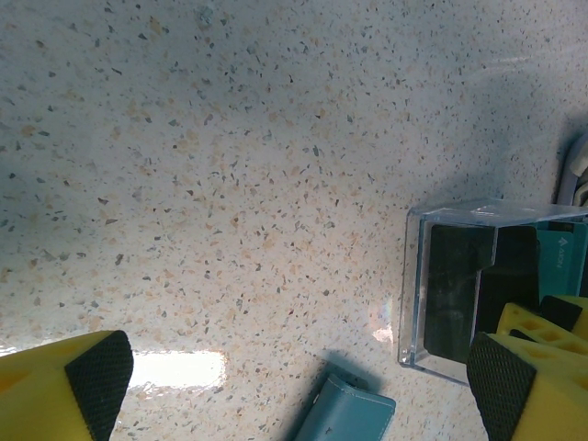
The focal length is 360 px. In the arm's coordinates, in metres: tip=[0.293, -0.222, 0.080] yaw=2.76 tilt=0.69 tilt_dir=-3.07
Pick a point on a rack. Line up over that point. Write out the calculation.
Rack: pixel (459, 284)
Going straight down, the gripper lands at: (199, 277)
Offset right in the image ~ 0.145 m
Offset up in the image ~ -0.026 m
Image right, in the arm's axes = (cos(yaw), sin(yaw)) = (cos(2.76), sin(2.76)) = (-0.928, 0.372)
Image up, in the arm's axes = (-sin(yaw), cos(yaw)) = (-0.372, -0.928)
Move = offset right * image right + offset up * image up = 0.145 * (-0.928, 0.372) + (-0.026) * (-0.372, -0.928) = (-0.125, 0.078) m
Target = tip + move = (0.293, -0.222) + (-0.125, 0.078) = (0.168, -0.144) m
Distance to move = sqrt((-0.125)**2 + 0.078**2) = 0.147 m
Lined up already (within 0.02 m)? 0.147 >= 0.02, so no
